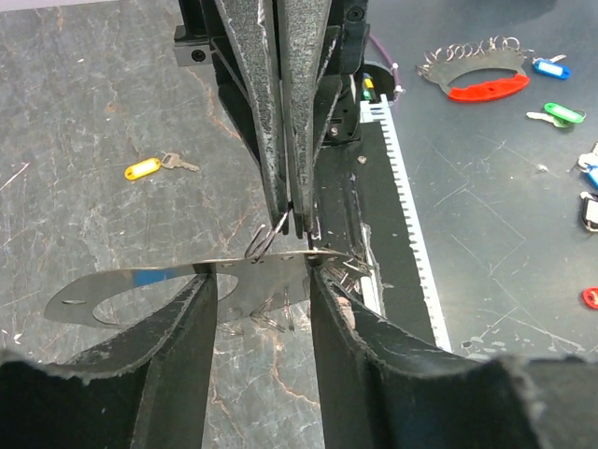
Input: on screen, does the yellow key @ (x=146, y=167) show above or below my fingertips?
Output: above
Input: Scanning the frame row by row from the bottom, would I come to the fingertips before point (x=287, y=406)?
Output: no
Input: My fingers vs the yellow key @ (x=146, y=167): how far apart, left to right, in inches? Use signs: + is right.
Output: -6.1
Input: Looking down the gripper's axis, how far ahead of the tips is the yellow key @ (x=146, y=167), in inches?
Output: 12.5
